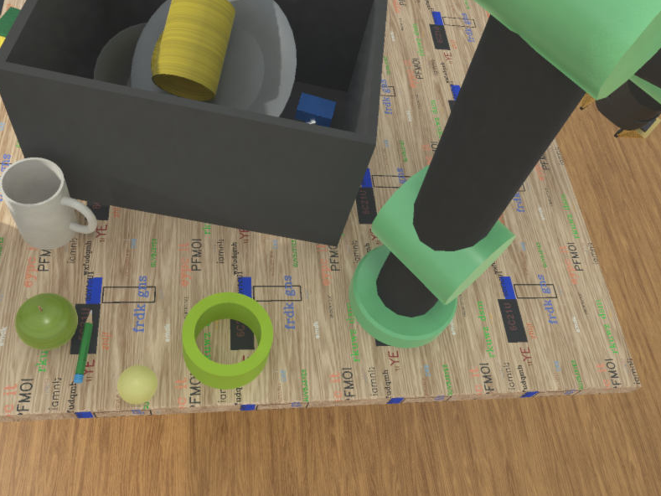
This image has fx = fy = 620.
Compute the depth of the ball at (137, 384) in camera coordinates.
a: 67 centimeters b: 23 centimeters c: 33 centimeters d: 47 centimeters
a
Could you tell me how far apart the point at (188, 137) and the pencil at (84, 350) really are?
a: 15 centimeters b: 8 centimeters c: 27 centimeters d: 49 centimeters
c
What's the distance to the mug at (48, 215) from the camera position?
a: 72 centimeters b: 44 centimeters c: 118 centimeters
a
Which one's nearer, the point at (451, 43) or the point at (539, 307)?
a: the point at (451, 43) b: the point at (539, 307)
b
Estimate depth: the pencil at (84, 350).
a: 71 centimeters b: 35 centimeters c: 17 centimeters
a
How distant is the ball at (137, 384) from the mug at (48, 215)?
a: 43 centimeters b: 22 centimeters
b
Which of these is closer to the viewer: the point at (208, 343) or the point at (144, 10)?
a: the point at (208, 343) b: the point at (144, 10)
a
